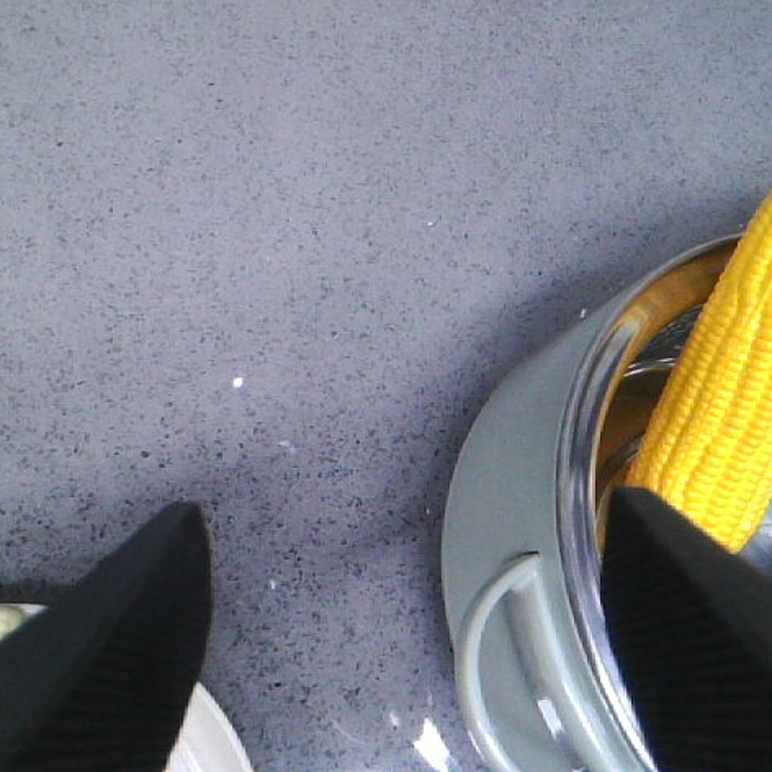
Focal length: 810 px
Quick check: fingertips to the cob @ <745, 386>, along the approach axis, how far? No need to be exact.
Close to 15 cm.
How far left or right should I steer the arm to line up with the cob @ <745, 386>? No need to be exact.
It's 12 cm to the right.
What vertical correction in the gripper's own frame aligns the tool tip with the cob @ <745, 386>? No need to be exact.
Shift 4 cm down.
